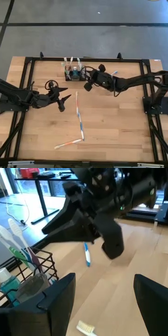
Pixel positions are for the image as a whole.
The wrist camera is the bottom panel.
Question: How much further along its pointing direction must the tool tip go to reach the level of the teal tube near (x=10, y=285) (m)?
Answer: 0.145 metres

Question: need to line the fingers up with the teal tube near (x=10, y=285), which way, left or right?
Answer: left

